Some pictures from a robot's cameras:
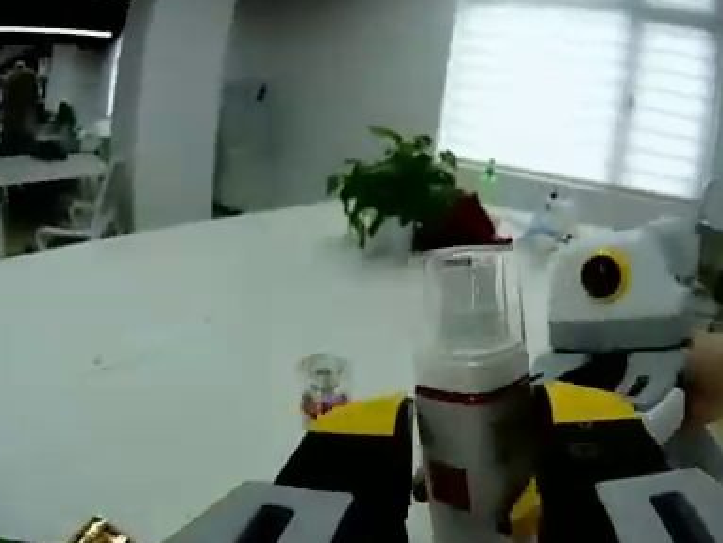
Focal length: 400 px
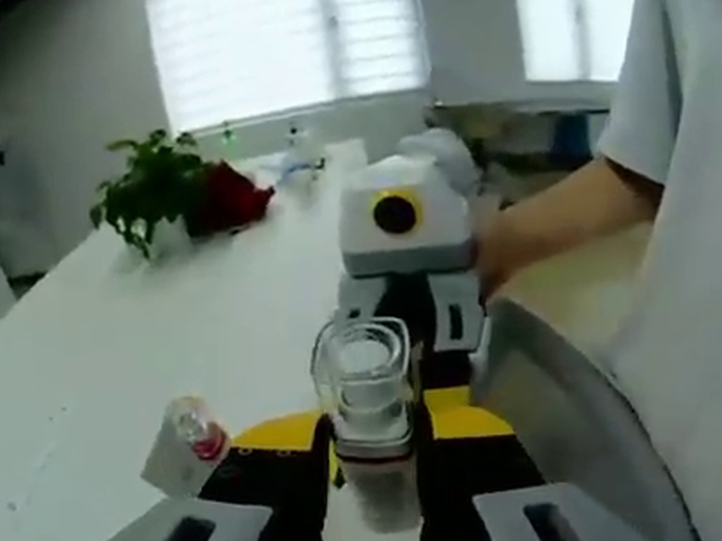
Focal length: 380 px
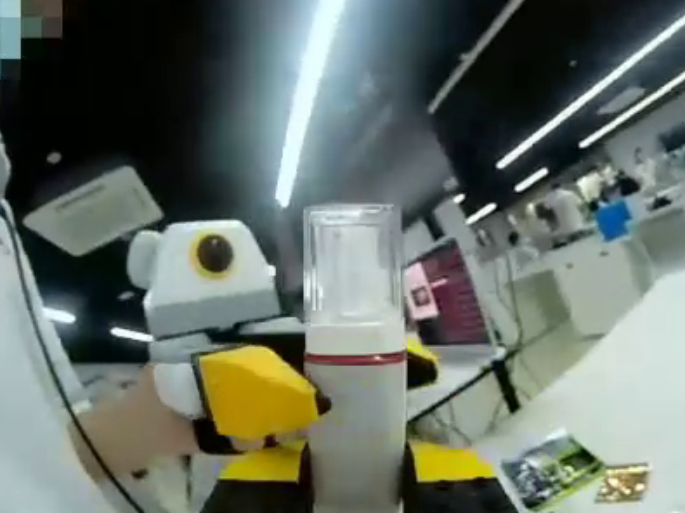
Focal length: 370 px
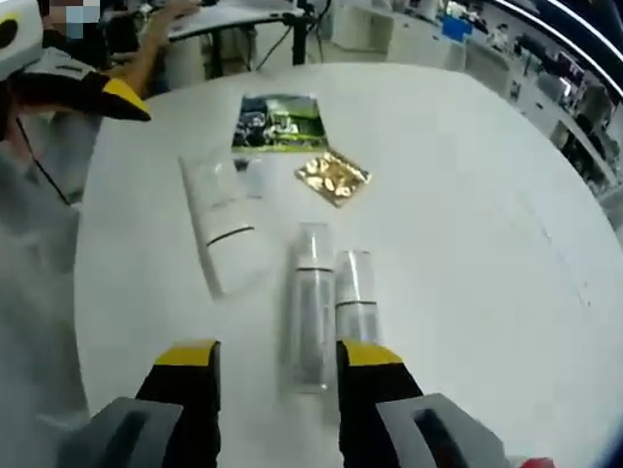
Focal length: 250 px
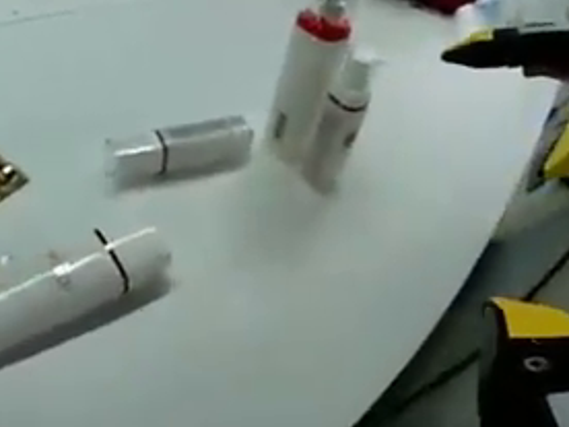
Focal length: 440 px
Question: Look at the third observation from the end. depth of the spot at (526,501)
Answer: 0.35 m.

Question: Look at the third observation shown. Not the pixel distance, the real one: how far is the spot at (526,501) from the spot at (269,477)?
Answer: 0.44 m.

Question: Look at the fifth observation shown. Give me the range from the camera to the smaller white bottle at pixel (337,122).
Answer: 0.33 m.

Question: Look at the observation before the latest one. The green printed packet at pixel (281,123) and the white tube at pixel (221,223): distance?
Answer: 0.20 m.

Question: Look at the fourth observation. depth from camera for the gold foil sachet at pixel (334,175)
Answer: 0.27 m.

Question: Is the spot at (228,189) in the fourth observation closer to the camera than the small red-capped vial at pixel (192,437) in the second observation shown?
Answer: Yep.

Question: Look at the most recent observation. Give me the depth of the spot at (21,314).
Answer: 0.20 m.

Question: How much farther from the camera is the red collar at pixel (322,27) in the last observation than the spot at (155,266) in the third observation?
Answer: 0.12 m.

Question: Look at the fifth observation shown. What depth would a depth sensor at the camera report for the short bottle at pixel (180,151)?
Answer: 0.33 m.

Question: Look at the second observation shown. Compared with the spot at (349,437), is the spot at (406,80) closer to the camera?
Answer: Nope.

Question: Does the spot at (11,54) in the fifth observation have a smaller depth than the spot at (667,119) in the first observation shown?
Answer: Yep.

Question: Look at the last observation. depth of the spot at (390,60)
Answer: 0.66 m.

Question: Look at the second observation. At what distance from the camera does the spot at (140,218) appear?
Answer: 0.90 m.

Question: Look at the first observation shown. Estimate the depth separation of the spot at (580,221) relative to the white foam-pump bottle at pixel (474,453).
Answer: 2.09 m.

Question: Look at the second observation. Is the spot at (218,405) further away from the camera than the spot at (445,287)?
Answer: Yep.

